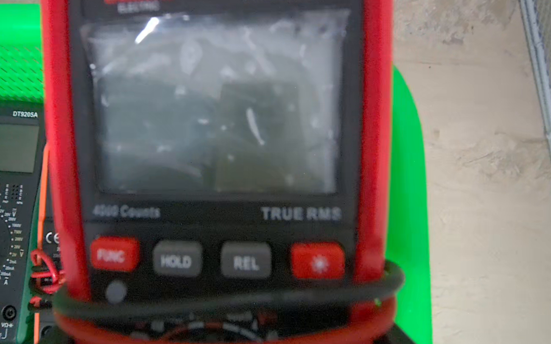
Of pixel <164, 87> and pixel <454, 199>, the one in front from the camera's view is pixel <164, 87>.
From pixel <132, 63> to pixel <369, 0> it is 5.5 cm.
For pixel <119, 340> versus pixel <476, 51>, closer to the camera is pixel <119, 340>.
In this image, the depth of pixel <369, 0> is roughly 6.4 cm.
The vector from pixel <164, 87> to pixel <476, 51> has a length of 29.2 cm.
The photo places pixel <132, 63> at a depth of 6.1 cm.
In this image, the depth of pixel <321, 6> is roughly 6.3 cm.
